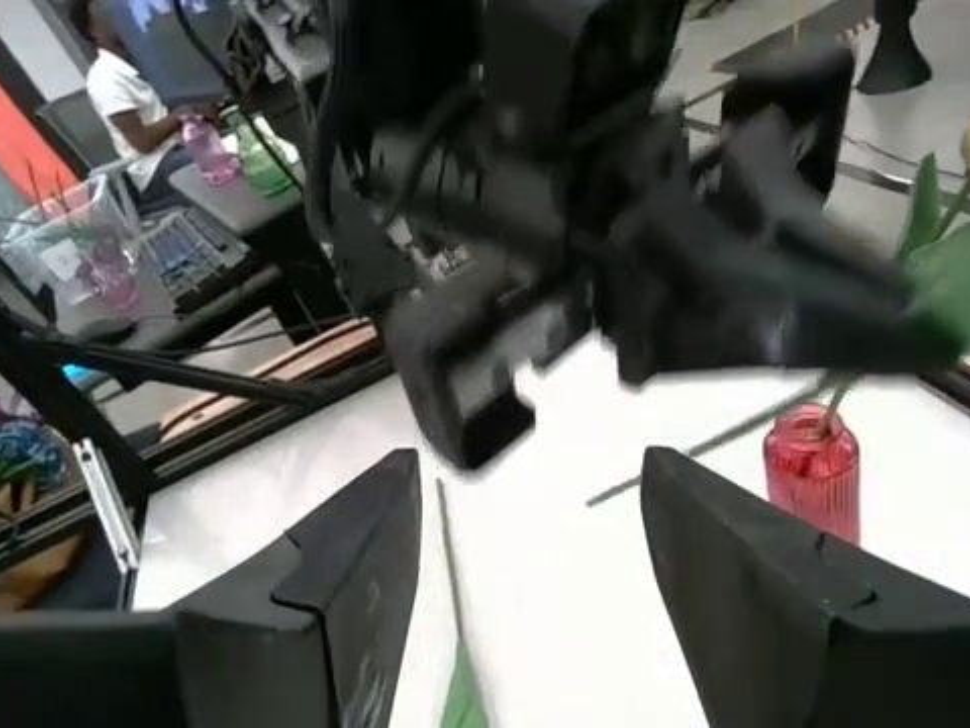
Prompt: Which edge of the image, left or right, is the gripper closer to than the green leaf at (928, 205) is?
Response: Left.

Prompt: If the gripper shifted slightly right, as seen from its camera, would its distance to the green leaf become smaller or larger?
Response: Smaller.

